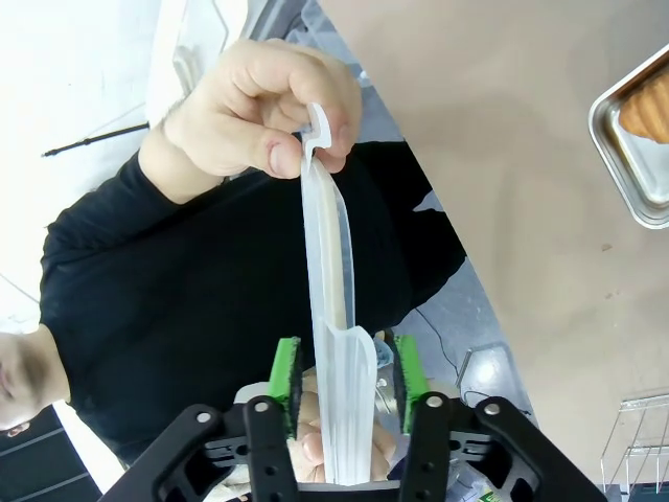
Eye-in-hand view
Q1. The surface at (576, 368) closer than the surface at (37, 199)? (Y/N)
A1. Y

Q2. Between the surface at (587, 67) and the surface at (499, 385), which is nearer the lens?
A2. the surface at (587, 67)

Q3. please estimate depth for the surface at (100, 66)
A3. 177.3 cm

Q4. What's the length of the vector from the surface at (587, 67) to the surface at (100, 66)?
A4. 241.9 cm

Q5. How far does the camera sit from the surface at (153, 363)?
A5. 42.4 cm

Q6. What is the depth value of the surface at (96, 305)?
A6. 41.4 cm

